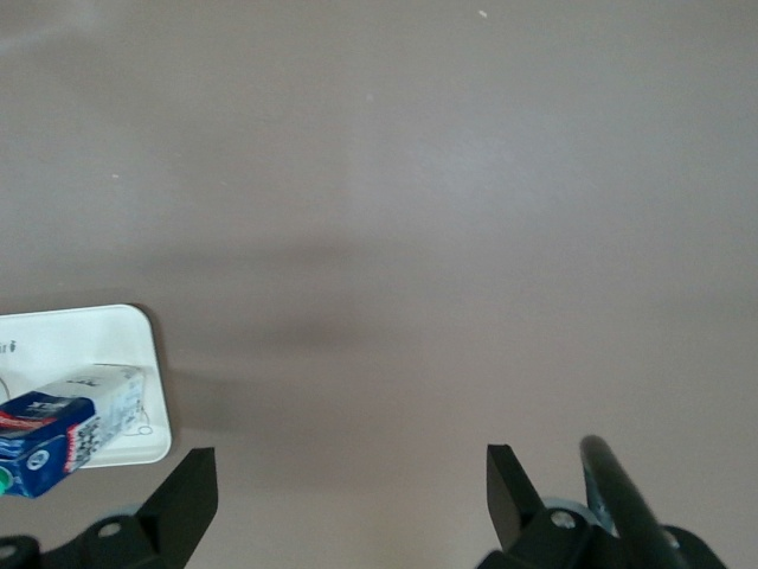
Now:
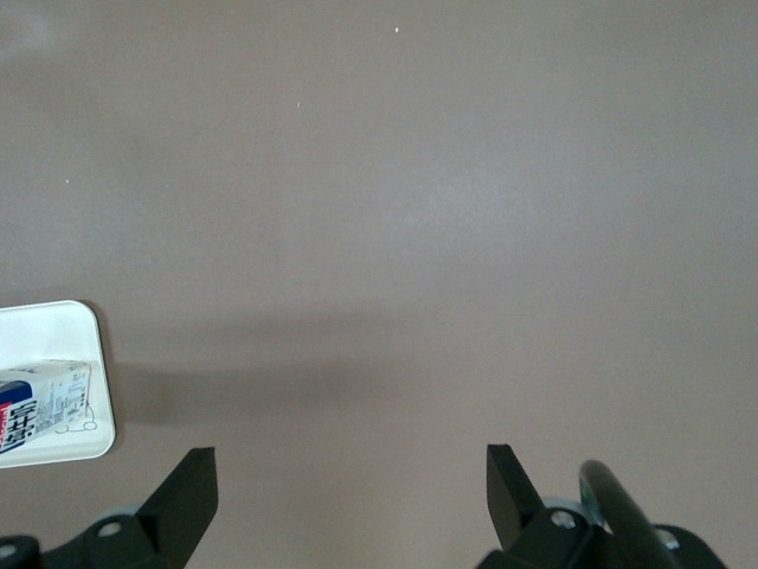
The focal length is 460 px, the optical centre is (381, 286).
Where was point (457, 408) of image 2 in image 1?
[525, 423]
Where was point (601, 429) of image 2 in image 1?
[671, 448]
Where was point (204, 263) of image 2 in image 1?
[264, 268]
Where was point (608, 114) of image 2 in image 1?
[713, 117]
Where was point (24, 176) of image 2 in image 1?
[69, 170]
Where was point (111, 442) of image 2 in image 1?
[168, 448]
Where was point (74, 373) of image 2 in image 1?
[130, 382]
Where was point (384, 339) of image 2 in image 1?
[453, 352]
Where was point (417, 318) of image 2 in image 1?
[489, 331]
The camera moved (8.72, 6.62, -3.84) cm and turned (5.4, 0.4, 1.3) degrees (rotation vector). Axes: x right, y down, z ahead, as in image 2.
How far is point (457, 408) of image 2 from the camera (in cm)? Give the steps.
Same point in image 1: (525, 423)
Lens distortion: small
Corrected for the turn = (525, 423) rotated by (-5.4, -0.4, -1.3) degrees = (530, 468)
Shift in x = 530 − 457 = 73 px
Pixels from centre = 530 − 381 = 149 px
Depth = (focal length × move right − pixels from centre × move ahead) ÷ shift = (460 × 8.72 − 149 × (-3.84)) ÷ 73 = (4011.2 − (-572.16)) ÷ 73 = 4583.36 ÷ 73 = 62.8 cm
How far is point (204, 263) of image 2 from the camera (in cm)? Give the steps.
Same point in image 1: (264, 268)
Lens distortion: small
Corrected for the turn = (264, 268) rotated by (-5.4, -0.4, -1.3) degrees = (261, 314)
Shift in x = 261 − 204 = 57 px
Pixels from centre = 261 − 381 = -120 px
Depth = (focal length × move right − pixels from centre × move ahead) ÷ shift = (460 × 8.72 − (-120) × (-3.84)) ÷ 57 = (4011.2 − 460.8) ÷ 57 = 3550.4 ÷ 57 = 62.3 cm
